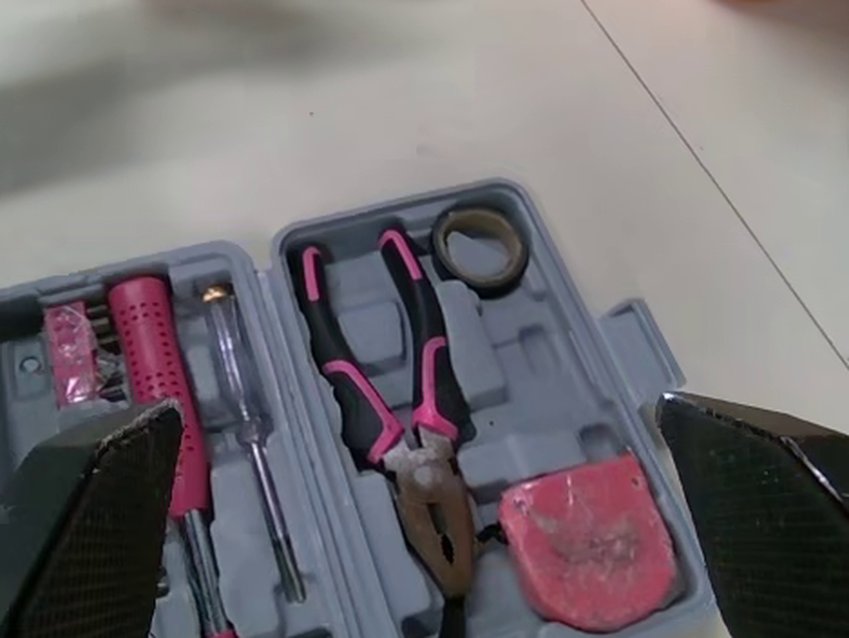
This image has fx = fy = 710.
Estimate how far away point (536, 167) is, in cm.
35.6
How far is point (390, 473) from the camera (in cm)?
26.6
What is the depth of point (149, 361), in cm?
27.8
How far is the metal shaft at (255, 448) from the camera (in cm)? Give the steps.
True size ≈ 13.0 cm
Endpoints: (215, 287), (293, 600)
Size in pixels = √((293 − 215)² + (600 − 287)²) = 323 px
Distance = focal length × true size ÷ size in pixels = 710 × 13.0 ÷ 323 = 28.6 cm
